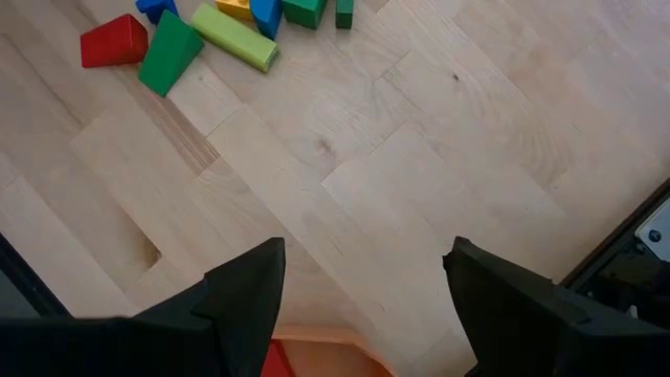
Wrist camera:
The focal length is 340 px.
The red block seen at (115, 43) sideways from the fingers: how far?
[A] left by 0.197 meters
[B] right by 0.197 meters
Answer: A
how much further does the gripper need to advance to be level with the red block seen at (115, 43)
[A] 0.211 meters
[B] 0.314 meters
[C] 0.467 meters
[D] 0.694 meters
Answer: A
How far apart sideways are the gripper tips and the long green block seen at (217, 26), and in what direction?
[A] left by 0.113 meters
[B] right by 0.113 meters
Answer: A
What distance is the long blue block seen at (268, 15) from the robot's fingertips?
[A] 1.160 meters
[B] 0.110 meters
[C] 0.241 meters
[D] 0.528 meters
Answer: C
